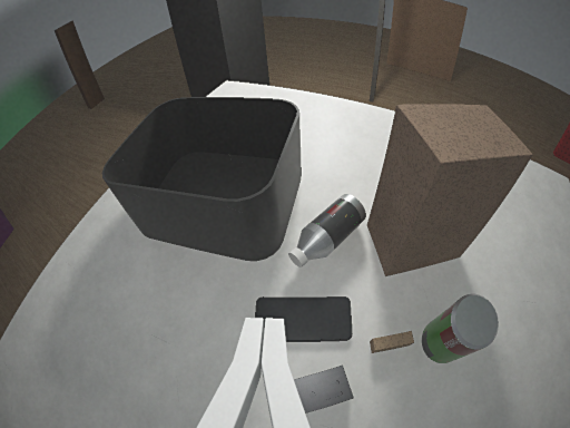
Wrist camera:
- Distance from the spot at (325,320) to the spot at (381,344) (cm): 9.0 cm
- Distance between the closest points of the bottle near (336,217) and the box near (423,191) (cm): 0.8 cm
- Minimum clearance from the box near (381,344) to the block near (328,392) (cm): 5.1 cm
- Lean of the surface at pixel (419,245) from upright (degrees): 0°
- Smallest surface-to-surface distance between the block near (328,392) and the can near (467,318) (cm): 12.7 cm
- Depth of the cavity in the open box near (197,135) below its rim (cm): 15.2 cm
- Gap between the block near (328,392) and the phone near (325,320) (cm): 3.9 cm
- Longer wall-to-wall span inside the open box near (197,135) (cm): 30.5 cm
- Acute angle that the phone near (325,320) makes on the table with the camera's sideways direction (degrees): 2°
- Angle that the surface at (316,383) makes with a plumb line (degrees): 90°
